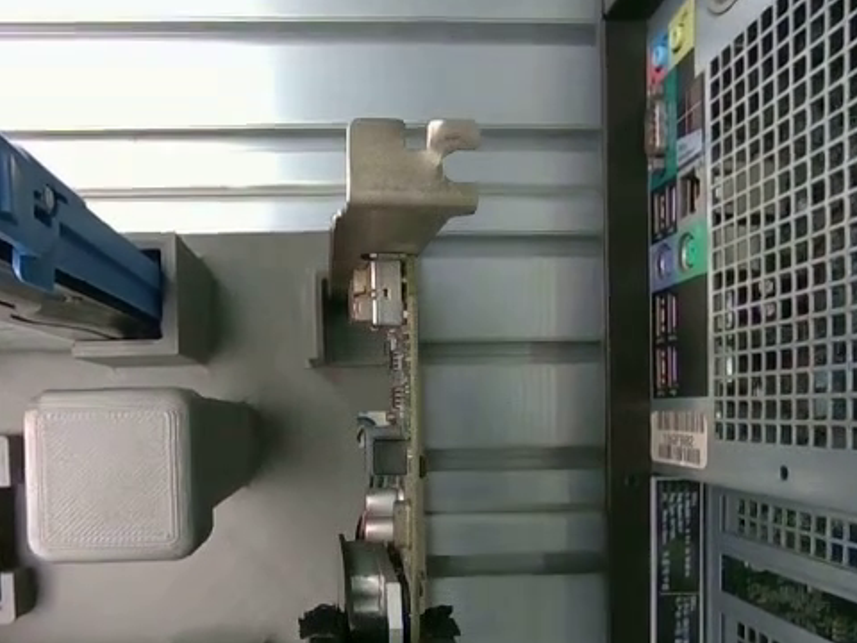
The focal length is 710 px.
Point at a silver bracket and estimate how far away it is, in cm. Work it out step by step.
Location: (402, 197)
Edges: (345, 206), (475, 210)
Size in the image = √((475 - 345)² + (210 - 206)²) = 130 px
Actual size ≈ 2.3 cm
Distance from the camera = focal length · actual size / size in the image = 710 · 2.3 / 130 = 12.6 cm
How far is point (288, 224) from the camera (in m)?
0.261
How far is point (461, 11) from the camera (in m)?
0.260
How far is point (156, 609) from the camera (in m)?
0.254
